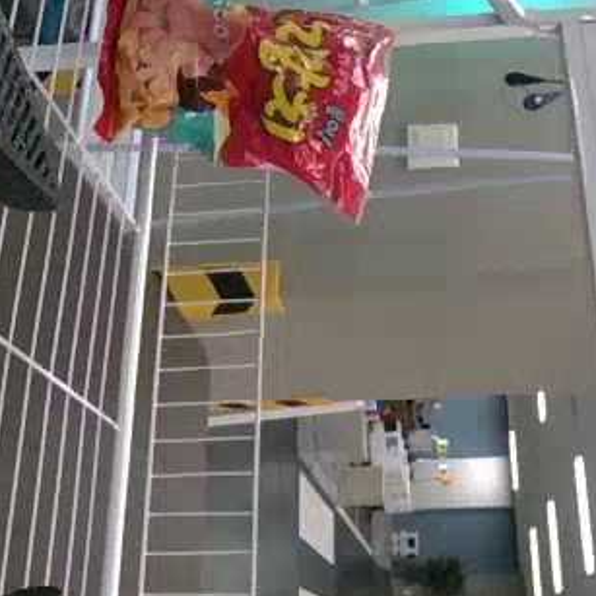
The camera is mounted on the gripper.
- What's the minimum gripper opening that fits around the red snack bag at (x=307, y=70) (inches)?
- 4.4 inches
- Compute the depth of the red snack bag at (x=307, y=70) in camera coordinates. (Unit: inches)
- 21.3 inches
